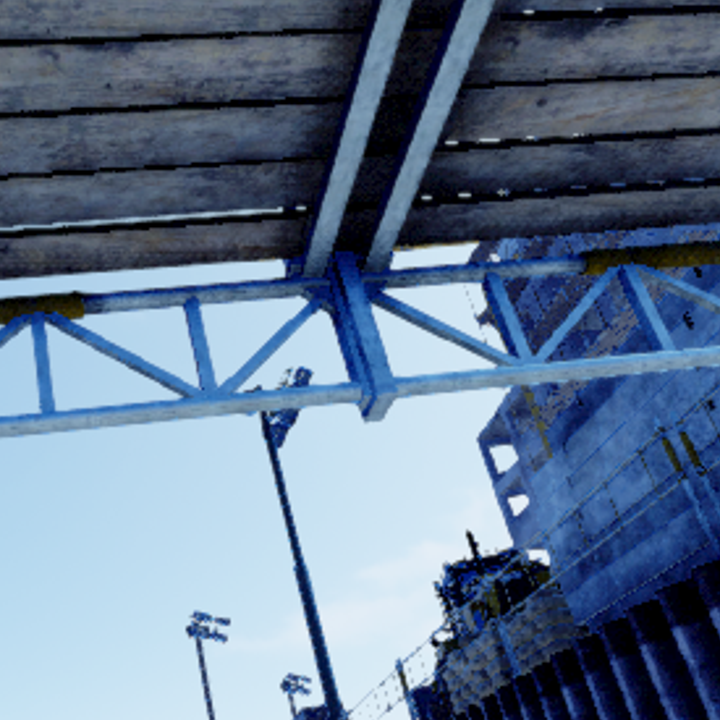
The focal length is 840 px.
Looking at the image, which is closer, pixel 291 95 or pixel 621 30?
pixel 291 95

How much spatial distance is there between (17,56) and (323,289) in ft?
3.92

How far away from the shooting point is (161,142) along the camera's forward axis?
2.31m

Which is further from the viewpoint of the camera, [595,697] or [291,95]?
[595,697]

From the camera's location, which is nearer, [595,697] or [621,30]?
[621,30]

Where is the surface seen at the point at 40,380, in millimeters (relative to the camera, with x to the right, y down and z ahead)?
(-950, 59, 2377)

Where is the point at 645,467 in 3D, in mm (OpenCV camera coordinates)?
(2543, 1089, 8521)

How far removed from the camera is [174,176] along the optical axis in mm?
2415

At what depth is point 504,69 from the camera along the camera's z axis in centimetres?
254

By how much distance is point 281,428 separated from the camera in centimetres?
2449

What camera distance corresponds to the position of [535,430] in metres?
53.5

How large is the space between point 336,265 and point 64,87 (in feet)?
3.48

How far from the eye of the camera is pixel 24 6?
190 cm

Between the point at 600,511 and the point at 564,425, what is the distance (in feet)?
6.25

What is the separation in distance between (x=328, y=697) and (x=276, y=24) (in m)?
19.8

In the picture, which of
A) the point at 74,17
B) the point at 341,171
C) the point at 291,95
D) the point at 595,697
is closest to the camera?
the point at 74,17

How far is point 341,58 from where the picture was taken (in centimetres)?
230

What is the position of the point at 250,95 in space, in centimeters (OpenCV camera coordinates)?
(-31, -66, 229)

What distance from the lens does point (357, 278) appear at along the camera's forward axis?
2826 millimetres

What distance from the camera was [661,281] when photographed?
324cm

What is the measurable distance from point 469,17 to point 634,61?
0.62 meters

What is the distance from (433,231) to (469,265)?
7.9 inches

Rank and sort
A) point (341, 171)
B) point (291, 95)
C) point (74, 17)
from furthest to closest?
point (341, 171), point (291, 95), point (74, 17)
